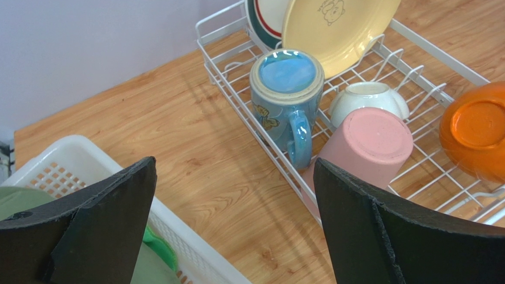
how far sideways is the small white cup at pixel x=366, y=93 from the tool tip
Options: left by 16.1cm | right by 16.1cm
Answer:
right by 16.1cm
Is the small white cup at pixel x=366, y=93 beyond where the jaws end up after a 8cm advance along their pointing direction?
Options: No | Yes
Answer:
Yes
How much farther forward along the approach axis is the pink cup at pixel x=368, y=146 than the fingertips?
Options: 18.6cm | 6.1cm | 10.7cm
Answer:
6.1cm
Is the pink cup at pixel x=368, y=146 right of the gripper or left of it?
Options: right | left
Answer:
right
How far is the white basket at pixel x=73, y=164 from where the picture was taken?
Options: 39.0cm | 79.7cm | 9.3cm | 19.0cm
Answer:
39.0cm
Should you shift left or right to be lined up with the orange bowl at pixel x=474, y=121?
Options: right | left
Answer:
right
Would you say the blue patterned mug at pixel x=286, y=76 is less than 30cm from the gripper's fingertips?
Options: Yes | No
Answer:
Yes
